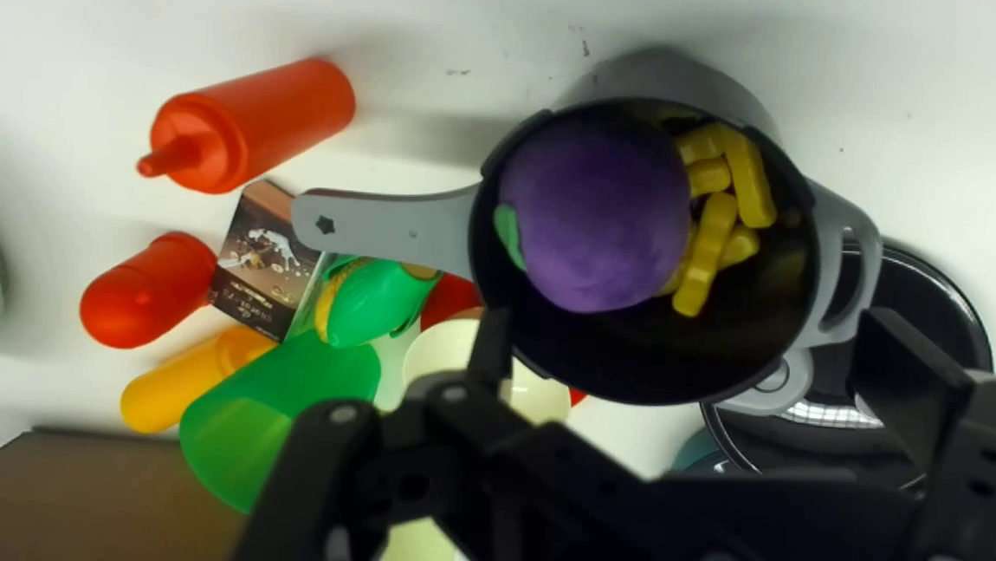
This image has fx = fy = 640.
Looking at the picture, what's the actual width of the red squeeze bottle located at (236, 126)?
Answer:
I'd put it at 3.6 cm.
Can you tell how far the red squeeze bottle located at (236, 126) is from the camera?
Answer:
Somewhere near 21.3 cm.
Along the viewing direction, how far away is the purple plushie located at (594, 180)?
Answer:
Approximately 19.3 cm.
